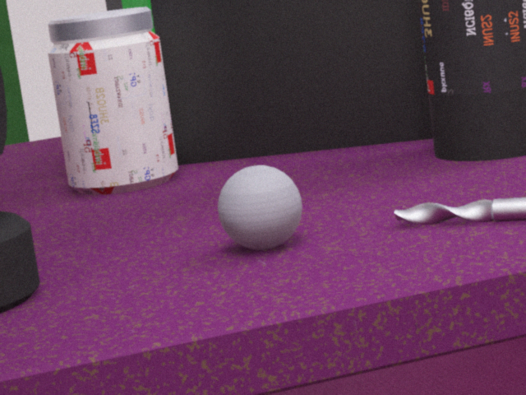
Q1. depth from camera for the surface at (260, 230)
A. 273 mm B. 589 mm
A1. B

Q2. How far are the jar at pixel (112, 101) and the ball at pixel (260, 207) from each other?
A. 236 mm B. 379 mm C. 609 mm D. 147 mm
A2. A

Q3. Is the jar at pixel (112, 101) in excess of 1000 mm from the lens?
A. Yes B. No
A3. B

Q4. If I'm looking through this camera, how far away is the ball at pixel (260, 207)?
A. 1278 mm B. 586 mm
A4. B

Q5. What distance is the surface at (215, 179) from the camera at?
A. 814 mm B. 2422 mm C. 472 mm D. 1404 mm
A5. A

